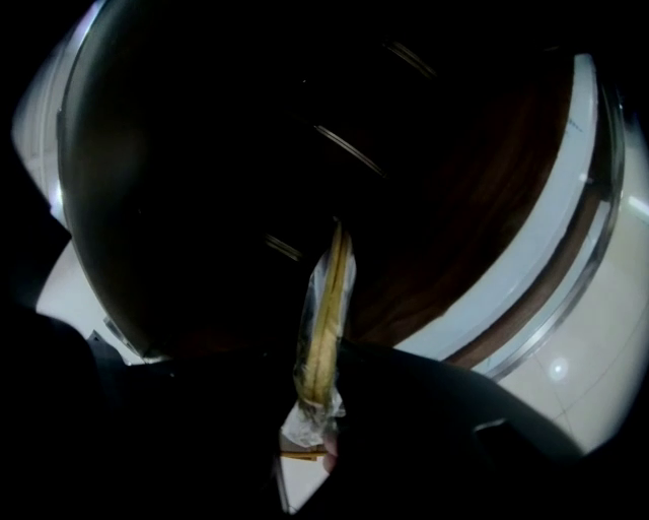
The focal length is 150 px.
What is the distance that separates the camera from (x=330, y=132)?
32.5 centimetres

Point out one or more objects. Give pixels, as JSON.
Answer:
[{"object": "dark cart shelf", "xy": [202, 183]}]

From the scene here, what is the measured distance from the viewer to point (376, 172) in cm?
35.6
